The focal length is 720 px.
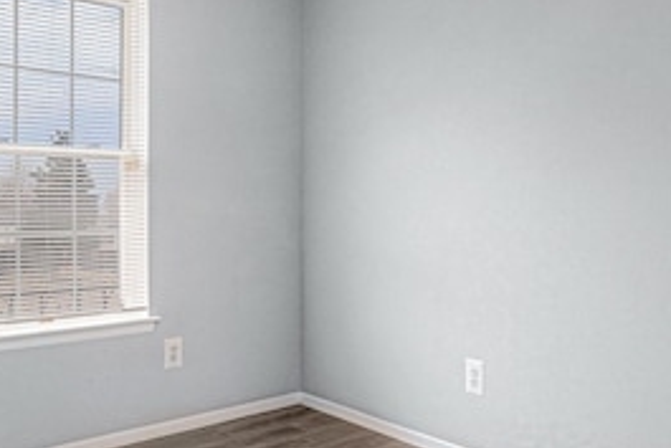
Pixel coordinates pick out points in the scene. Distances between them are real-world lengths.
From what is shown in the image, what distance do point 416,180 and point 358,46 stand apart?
32.3 inches

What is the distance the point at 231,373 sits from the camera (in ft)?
12.7

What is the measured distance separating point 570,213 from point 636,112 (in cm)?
45

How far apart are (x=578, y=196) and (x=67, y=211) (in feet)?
7.35

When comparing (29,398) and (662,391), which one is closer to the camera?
(662,391)

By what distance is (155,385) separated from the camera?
359 centimetres

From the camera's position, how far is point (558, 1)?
9.25 ft

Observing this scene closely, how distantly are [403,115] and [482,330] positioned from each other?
3.58 feet

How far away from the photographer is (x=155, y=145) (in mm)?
3564

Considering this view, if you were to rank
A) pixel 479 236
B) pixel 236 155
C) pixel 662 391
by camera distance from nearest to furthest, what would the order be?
pixel 662 391 < pixel 479 236 < pixel 236 155

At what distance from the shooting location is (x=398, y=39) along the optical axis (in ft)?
11.5

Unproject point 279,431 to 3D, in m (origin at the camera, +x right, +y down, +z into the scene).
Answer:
(-0.27, 1.03, 3.67)

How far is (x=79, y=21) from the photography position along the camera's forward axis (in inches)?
132

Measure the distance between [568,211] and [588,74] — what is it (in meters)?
0.53

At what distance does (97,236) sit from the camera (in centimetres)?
345

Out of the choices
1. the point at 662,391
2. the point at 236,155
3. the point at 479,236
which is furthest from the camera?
the point at 236,155

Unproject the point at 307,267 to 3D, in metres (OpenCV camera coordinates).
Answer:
(-0.15, 0.24, 4.12)

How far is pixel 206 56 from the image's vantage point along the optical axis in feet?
12.2

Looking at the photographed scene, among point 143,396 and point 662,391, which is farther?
point 143,396

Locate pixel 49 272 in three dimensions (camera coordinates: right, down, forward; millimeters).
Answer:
(-1288, 213, 3301)

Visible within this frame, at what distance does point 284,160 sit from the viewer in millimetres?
4067

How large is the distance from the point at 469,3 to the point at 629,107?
0.92 m
